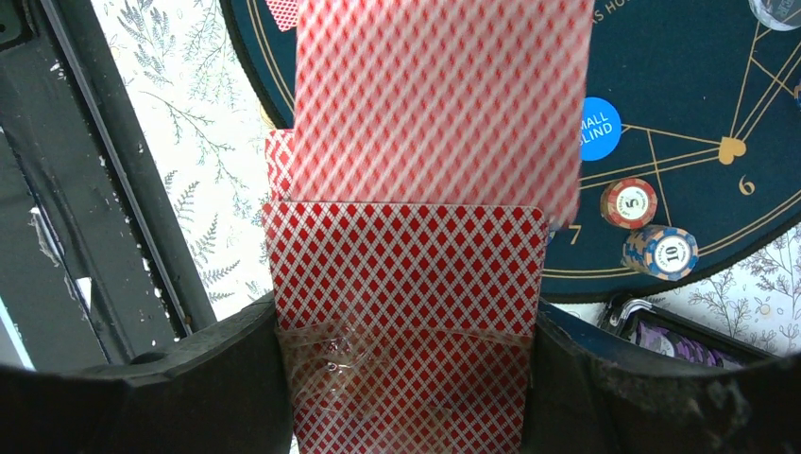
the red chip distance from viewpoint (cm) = 32.4
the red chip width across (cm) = 4.4
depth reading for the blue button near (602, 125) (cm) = 32.6
